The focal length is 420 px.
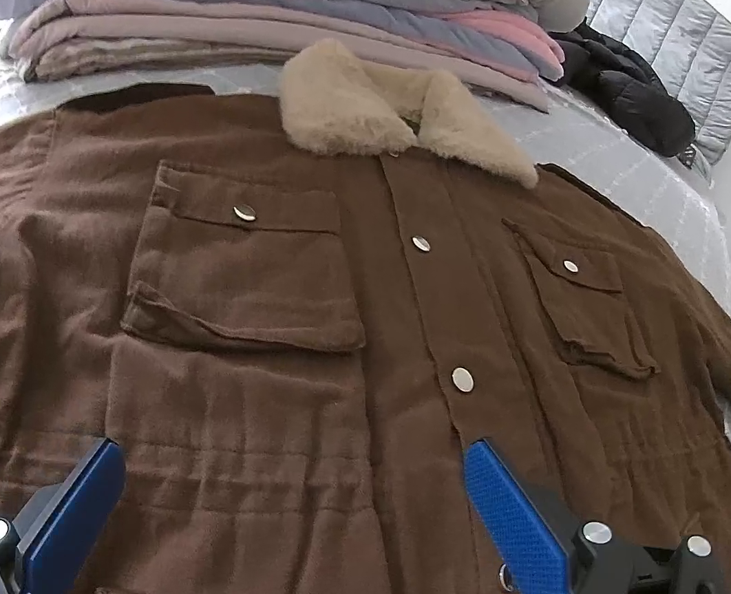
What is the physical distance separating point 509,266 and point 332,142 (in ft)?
0.592

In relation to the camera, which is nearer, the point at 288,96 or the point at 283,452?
the point at 283,452

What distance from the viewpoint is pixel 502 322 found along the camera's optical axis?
0.970ft

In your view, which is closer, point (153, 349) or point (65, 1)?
point (153, 349)

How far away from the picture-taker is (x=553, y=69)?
2.209 ft

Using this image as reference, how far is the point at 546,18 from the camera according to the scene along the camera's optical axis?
654 millimetres

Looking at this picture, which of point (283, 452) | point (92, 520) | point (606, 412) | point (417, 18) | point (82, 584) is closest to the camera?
point (92, 520)

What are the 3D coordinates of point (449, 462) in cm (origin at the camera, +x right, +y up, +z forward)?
(4.6, -8.5, 20.9)

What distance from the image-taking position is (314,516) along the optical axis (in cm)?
16.8

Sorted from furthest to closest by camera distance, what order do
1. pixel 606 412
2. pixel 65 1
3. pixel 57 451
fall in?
1. pixel 65 1
2. pixel 606 412
3. pixel 57 451

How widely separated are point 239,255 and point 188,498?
6.04 inches

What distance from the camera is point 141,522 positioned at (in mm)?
140

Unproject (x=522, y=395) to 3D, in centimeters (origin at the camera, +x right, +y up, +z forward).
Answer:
(10.2, -6.1, 25.6)

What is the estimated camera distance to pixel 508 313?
0.304 metres

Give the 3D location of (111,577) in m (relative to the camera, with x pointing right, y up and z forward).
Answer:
(-0.095, -0.110, 0.118)

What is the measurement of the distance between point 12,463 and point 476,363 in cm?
25.7

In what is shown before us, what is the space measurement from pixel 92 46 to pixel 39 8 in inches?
4.21

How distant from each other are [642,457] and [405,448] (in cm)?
20.3

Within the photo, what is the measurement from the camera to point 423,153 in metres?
0.412

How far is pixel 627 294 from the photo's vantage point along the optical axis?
0.383 metres

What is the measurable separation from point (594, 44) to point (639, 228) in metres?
0.941

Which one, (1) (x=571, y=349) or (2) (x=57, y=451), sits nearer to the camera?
(2) (x=57, y=451)

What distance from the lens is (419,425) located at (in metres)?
0.219
